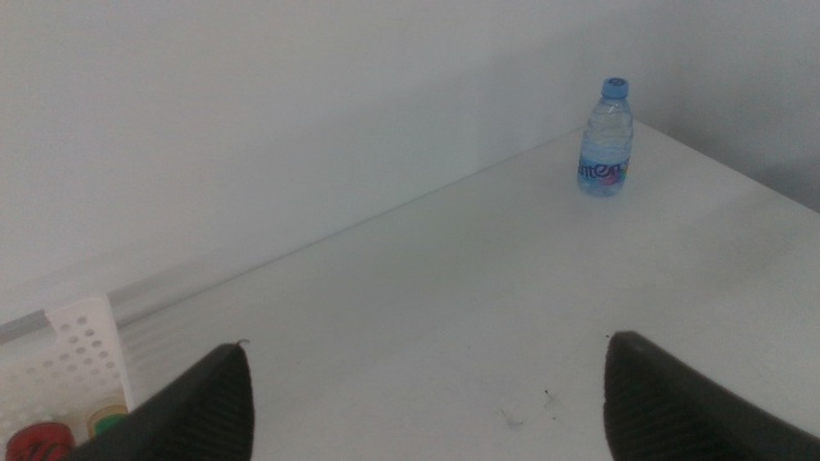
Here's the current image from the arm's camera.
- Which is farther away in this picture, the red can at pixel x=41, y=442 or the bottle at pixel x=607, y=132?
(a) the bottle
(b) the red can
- a
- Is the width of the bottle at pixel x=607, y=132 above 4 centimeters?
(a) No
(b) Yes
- b
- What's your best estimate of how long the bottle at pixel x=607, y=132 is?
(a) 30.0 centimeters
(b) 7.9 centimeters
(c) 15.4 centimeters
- c
